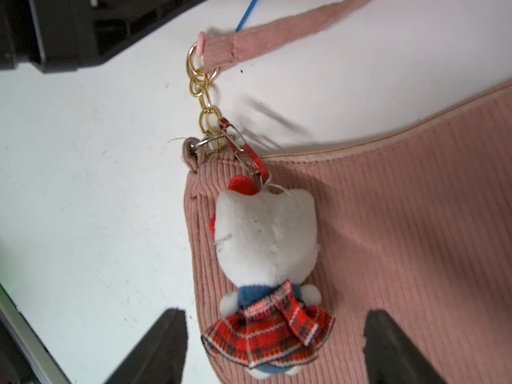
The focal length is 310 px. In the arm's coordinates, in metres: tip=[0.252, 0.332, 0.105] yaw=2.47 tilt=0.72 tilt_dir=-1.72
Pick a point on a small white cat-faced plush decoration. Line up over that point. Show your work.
Small white cat-faced plush decoration: at (268, 238)
Spot straight below the gripper: (332, 269)
Offset right in the image ≈ -0.024 m
Offset up in the image ≈ 0.018 m
Image right, in the arm's axes = (cos(yaw), sin(yaw)) = (cos(2.47), sin(2.47)) = (-0.783, 0.622)
Image up, in the arm's axes = (-sin(yaw), cos(yaw)) = (-0.622, -0.783)
Move = offset right × image right + offset up × image up = -0.024 × (-0.783, 0.622) + 0.018 × (-0.622, -0.783) = (0.008, -0.029) m
Target = tip + move = (0.252, 0.332) + (0.008, -0.029) = (0.260, 0.303) m
Length of the move = √(0.008² + (-0.029)²) = 0.030 m
Lined up before moving (within 0.02 m)? 0.030 ≥ 0.02, so no
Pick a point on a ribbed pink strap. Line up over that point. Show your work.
Ribbed pink strap: at (351, 4)
Spot straight below the gripper: (332, 269)
Offset right in the image ≈ 0.012 m
Offset up in the image ≈ 0.149 m
Image right, in the arm's axes = (cos(yaw), sin(yaw)) = (cos(2.47), sin(2.47)) = (-0.783, 0.622)
Image up, in the arm's axes = (-sin(yaw), cos(yaw)) = (-0.622, -0.783)
Move = offset right × image right + offset up × image up = 0.012 × (-0.783, 0.622) + 0.149 × (-0.622, -0.783) = (-0.102, -0.109) m
Target = tip + move = (0.252, 0.332) + (-0.102, -0.109) = (0.150, 0.223) m
Length of the move = √((-0.102)² + (-0.109)²) = 0.149 m
Lined up before moving (within 0.02 m)? 0.149 ≥ 0.02, so no
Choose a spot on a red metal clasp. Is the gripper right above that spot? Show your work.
Red metal clasp: at (244, 150)
Spot straight below the gripper: (332, 269)
Offset right in the image ≈ -0.054 m
Offset up in the image ≈ 0.063 m
Image right, in the arm's axes = (cos(yaw), sin(yaw)) = (cos(2.47), sin(2.47)) = (-0.783, 0.622)
Image up, in the arm's axes = (-sin(yaw), cos(yaw)) = (-0.622, -0.783)
Move = offset right × image right + offset up × image up = -0.054 × (-0.783, 0.622) + 0.063 × (-0.622, -0.783) = (0.003, -0.083) m
Target = tip + move = (0.252, 0.332) + (0.003, -0.083) = (0.255, 0.249) m
Length of the move = √(0.003² + (-0.083)²) = 0.083 m
Lined up (within 0.02 m)? 0.083 ≥ 0.02, so no
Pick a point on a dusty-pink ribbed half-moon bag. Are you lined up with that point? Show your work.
Dusty-pink ribbed half-moon bag: at (496, 232)
Spot straight below the gripper: (332, 269)
Offset right in the image ≈ 0.077 m
Offset up in the image ≈ 0.023 m
Image right, in the arm's axes = (cos(yaw), sin(yaw)) = (cos(2.47), sin(2.47)) = (-0.783, 0.622)
Image up, in the arm's axes = (-sin(yaw), cos(yaw)) = (-0.622, -0.783)
Move = offset right × image right + offset up × image up = 0.077 × (-0.783, 0.622) + 0.023 × (-0.622, -0.783) = (-0.075, 0.030) m
Target = tip + move = (0.252, 0.332) + (-0.075, 0.030) = (0.177, 0.362) m
Length of the move = √((-0.075)² + 0.030²) = 0.081 m
Lined up (within 0.02 m)? 0.081 ≥ 0.02, so no
